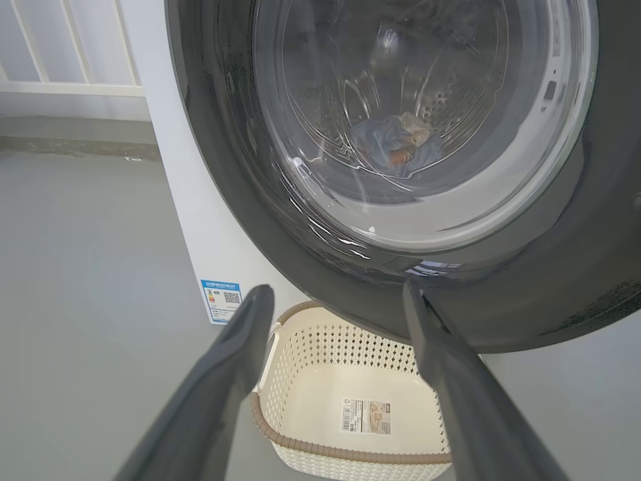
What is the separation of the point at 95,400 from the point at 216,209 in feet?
1.183

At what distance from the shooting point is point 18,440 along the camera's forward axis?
1.560 feet

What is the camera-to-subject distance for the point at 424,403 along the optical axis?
0.510 m

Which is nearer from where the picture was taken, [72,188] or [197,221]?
[197,221]

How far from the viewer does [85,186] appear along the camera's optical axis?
3.411 ft

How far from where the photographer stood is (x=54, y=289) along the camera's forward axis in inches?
27.68

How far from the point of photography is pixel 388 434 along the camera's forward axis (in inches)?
18.62

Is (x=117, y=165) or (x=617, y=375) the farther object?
(x=117, y=165)

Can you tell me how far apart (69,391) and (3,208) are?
0.705 m

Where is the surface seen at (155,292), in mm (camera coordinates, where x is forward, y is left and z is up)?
(710, 343, -110)

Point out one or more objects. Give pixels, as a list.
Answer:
- clothes (398, 143)

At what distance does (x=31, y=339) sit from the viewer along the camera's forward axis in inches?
23.93

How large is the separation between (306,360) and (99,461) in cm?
30.9

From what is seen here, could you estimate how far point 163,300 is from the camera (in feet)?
2.281

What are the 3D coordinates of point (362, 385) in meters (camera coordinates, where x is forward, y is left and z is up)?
(0.537, -0.070, -0.240)

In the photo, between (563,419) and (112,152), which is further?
(112,152)

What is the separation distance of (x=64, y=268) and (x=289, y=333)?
57.7cm

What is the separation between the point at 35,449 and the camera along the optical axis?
46.7 centimetres
